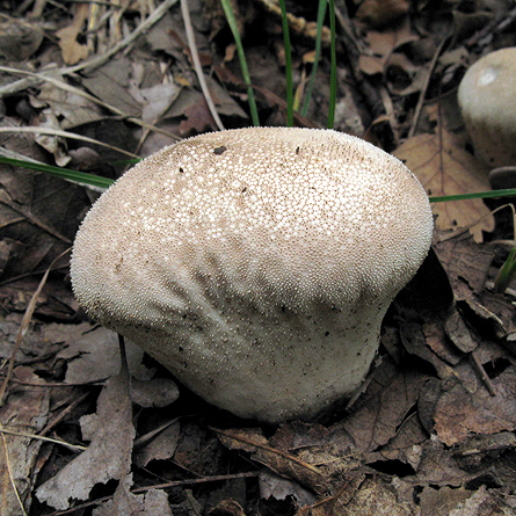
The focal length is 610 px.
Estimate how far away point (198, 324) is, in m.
0.143
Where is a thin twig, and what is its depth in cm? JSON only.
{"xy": [11, 363], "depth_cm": 16.9}
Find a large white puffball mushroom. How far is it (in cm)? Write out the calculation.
Location: (256, 263)
Endpoints: (72, 281), (427, 246)
Span in pixels = √((427 - 72)² + (281 - 246)²) = 357 px
Physical span ≈ 8.1 cm
Distance from the camera = focal length × physical span / span in pixels = 610 × 8.1 / 357 = 13.8 cm
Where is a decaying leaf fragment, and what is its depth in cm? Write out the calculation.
Location: (100, 449)
Endpoints: (60, 509), (126, 373)
Span in pixels = √((126 - 60)² + (509 - 373)²) = 151 px
Physical span ≈ 3.9 cm
Distance from the camera = focal length × physical span / span in pixels = 610 × 3.9 / 151 = 15.8 cm
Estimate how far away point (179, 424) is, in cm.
17.0
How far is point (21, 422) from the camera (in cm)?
16.7
